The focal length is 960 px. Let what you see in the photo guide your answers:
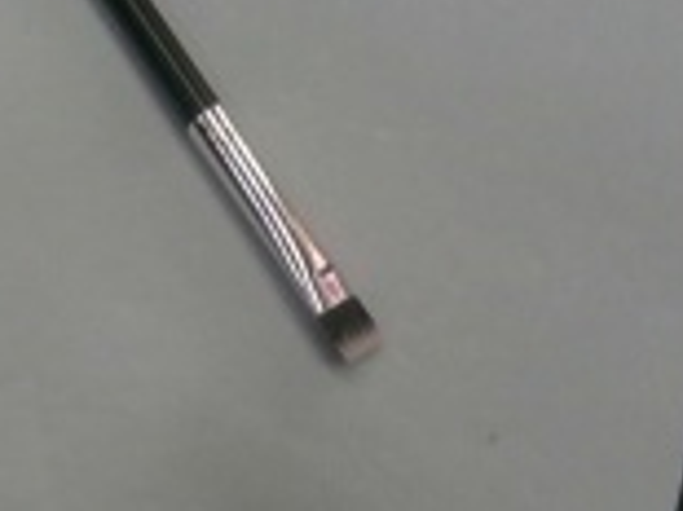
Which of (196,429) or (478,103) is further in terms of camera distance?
(478,103)

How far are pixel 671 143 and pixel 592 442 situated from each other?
5.6 centimetres

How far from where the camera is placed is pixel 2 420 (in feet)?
0.50

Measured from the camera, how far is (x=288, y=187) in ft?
0.56

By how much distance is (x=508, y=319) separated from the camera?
173 millimetres

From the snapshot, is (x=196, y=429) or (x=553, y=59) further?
(x=553, y=59)

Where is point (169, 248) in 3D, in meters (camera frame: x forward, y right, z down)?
(0.165, -0.030, -0.001)

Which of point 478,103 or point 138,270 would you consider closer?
point 138,270

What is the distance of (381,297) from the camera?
17.0cm

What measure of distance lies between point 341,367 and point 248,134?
4.4 centimetres

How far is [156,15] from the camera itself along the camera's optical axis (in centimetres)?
17.3

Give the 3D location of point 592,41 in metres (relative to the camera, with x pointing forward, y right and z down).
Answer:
(0.191, 0.043, -0.038)

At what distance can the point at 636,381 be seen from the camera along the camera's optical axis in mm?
175

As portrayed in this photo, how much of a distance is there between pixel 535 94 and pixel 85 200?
82mm

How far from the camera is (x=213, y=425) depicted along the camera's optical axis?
158 millimetres

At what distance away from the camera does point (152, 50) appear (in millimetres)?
171

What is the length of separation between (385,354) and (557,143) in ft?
0.16

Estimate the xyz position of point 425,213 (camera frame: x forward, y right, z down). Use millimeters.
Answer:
(176, 13, -7)

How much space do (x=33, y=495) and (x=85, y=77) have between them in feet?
0.25

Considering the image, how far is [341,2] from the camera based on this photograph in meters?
0.18

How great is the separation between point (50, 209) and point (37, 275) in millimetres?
12
